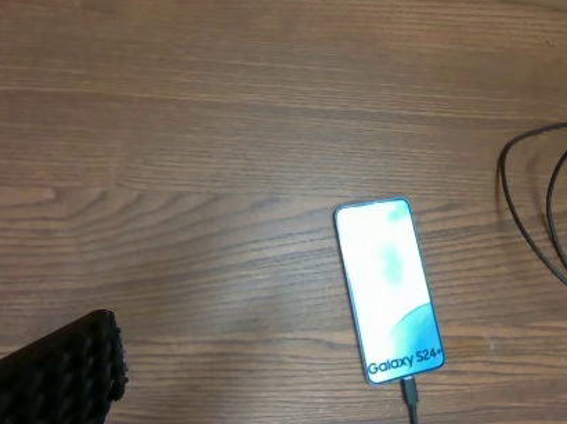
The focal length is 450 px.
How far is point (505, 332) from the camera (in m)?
0.43
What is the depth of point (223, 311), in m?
0.38
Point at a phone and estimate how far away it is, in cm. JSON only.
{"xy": [394, 311], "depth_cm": 40.2}
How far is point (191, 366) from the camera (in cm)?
36.0
